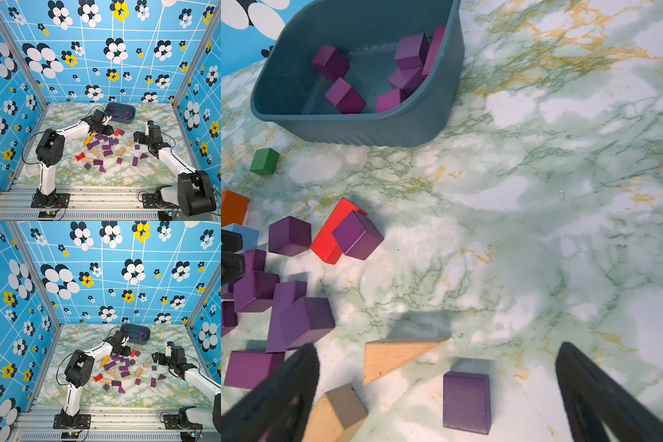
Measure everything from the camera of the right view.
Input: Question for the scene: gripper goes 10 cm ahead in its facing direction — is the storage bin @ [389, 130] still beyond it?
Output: Yes
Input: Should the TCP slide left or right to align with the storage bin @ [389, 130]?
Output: Left
